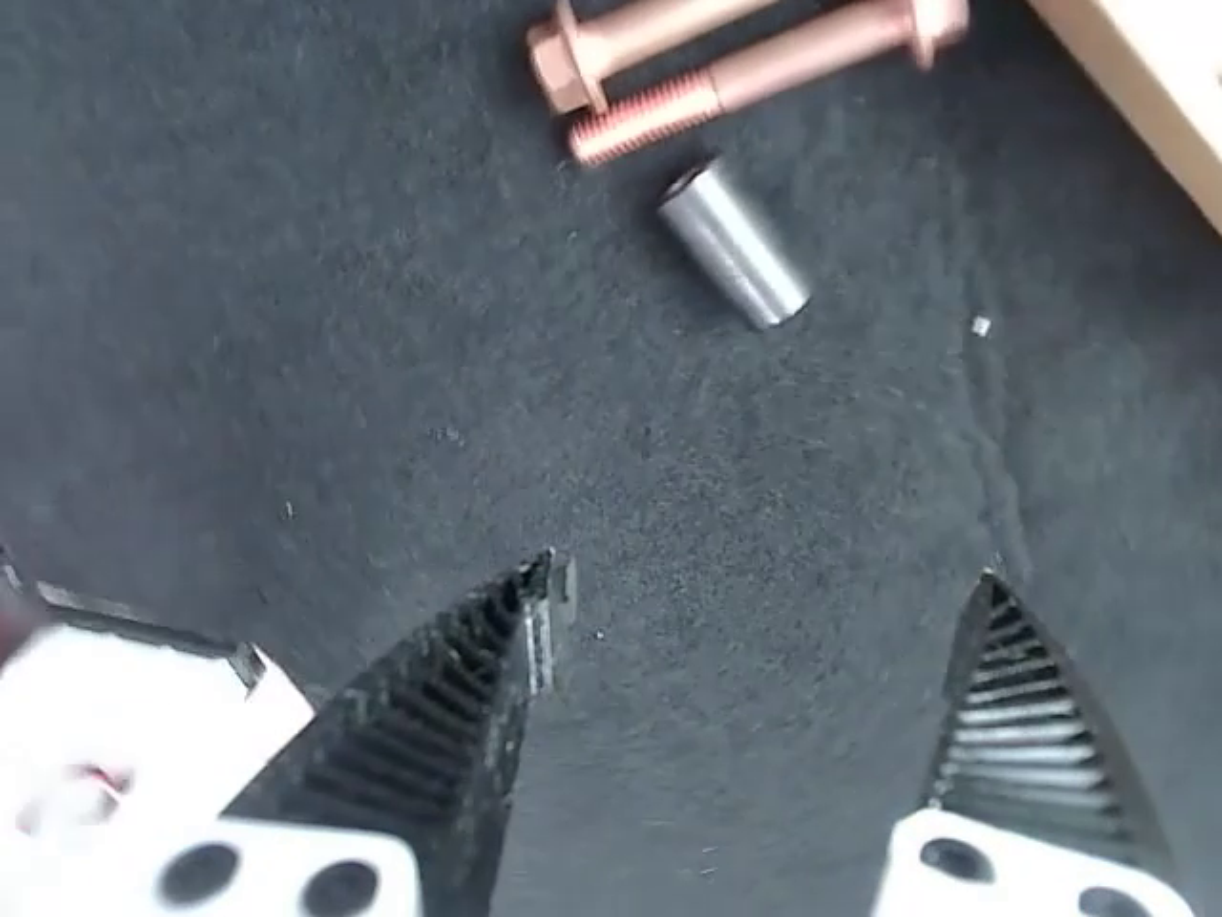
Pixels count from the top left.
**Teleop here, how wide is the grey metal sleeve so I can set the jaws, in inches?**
0.7

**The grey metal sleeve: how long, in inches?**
1.6

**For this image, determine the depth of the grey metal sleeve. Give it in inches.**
7.6

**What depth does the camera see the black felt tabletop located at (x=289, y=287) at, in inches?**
7.9

